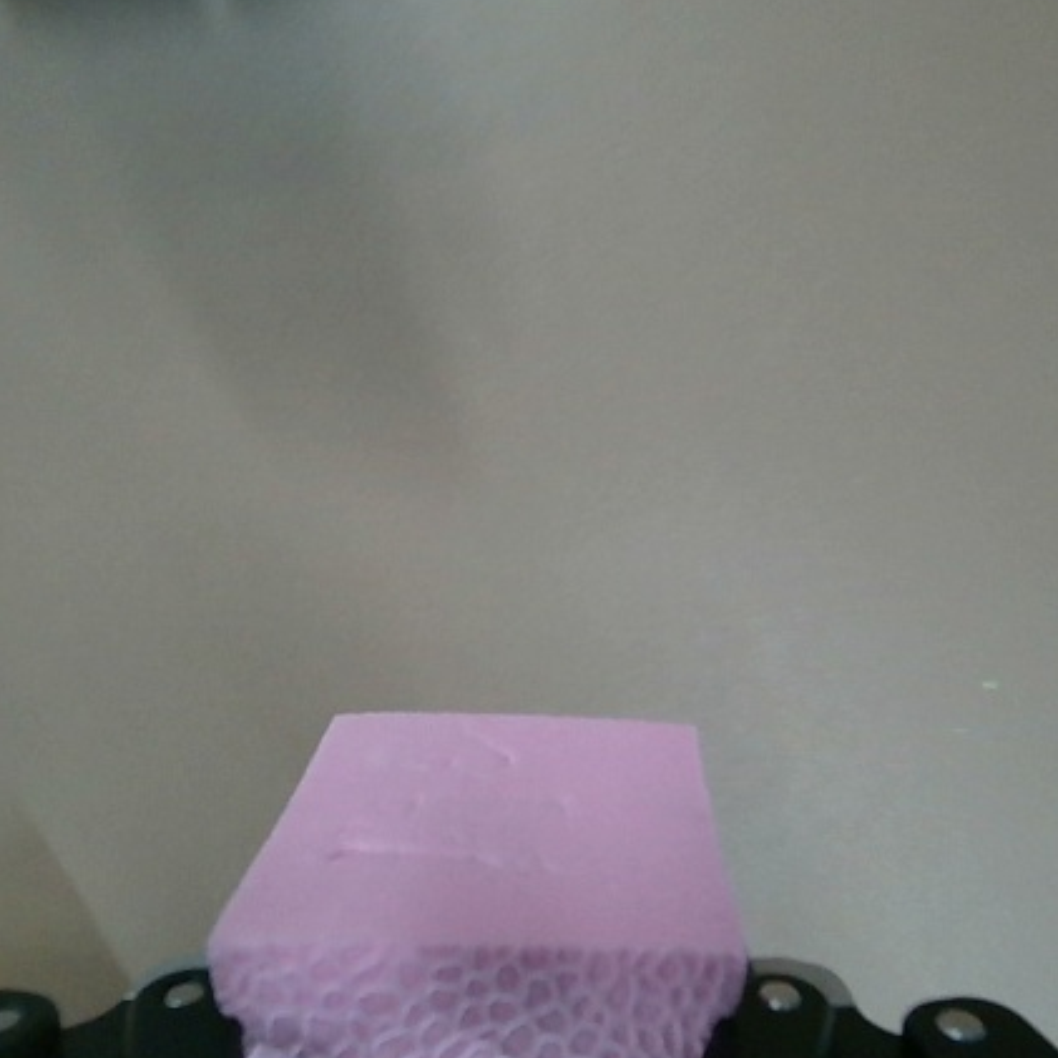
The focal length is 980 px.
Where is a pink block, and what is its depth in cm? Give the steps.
Location: (478, 946)
Endpoints: (212, 939), (742, 939)
Apparent size = 742 - 212 = 530 px
Real size ≈ 5.9 cm
Depth = focal length * real size / apparent size = 980 * 5.9 / 530 = 10.9 cm
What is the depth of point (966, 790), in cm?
39.6
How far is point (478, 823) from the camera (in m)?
0.126
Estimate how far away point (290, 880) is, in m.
0.114
